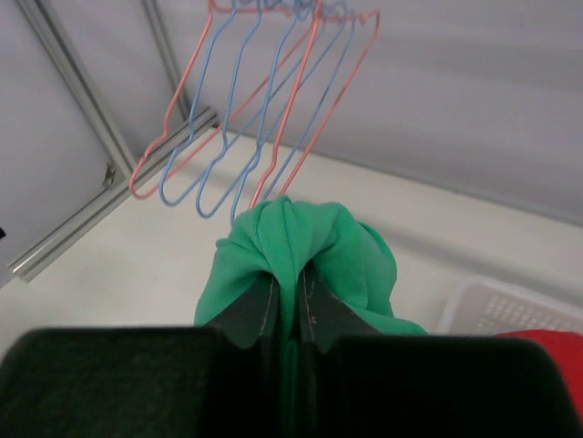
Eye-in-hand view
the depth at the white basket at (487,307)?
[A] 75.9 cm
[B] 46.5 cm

[B]

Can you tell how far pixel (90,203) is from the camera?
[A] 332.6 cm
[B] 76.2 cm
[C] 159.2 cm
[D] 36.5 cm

[B]

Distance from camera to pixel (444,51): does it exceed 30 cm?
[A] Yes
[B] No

[A]

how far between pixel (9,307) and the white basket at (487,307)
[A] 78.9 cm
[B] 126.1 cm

[A]

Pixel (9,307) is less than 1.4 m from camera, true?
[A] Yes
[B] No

[A]

